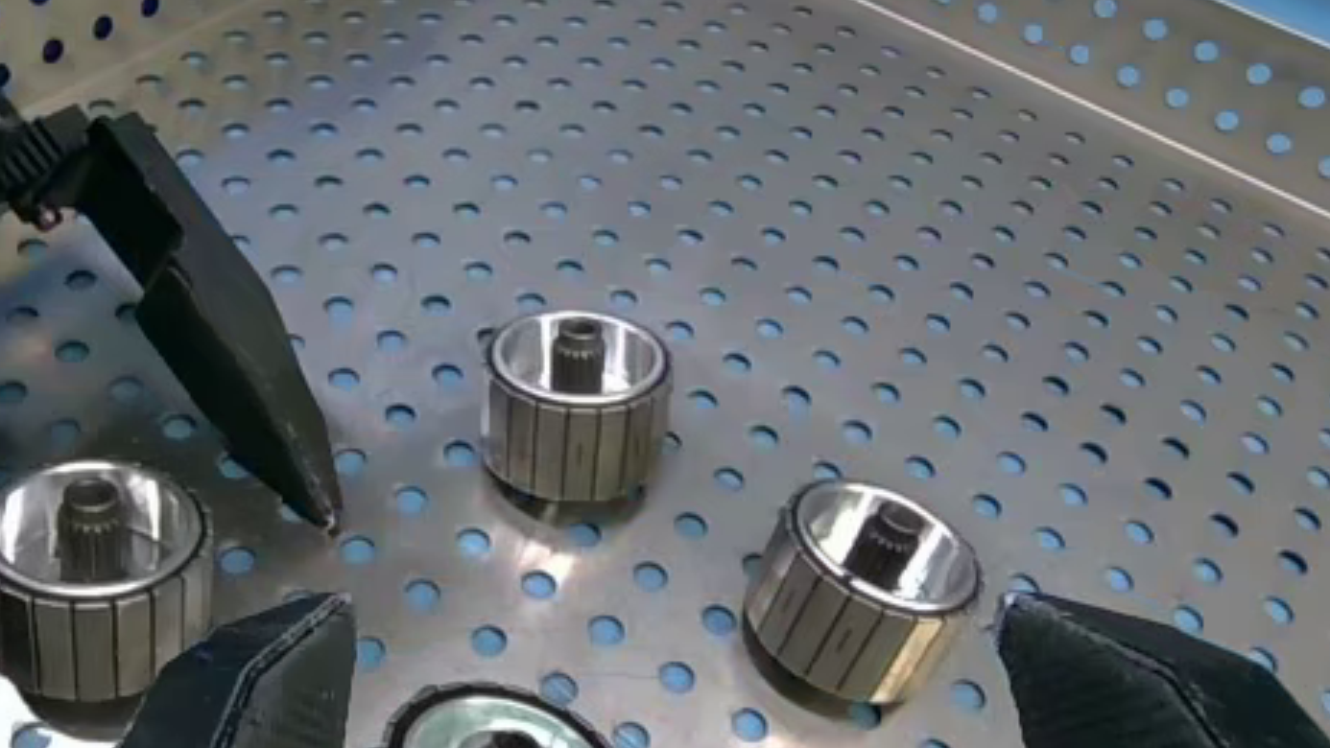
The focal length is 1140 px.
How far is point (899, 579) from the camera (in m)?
0.195
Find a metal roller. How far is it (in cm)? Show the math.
Position in the image: (862, 588)
Endpoints: (821, 688), (902, 498)
Apparent size = √((902 - 821)² + (688 - 498)²) = 207 px
Physical size ≈ 3.6 cm
Distance from the camera = focal length · physical size / apparent size = 1140 · 3.6 / 207 = 19.8 cm
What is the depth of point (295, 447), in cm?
20.0
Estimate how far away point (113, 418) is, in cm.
22.0
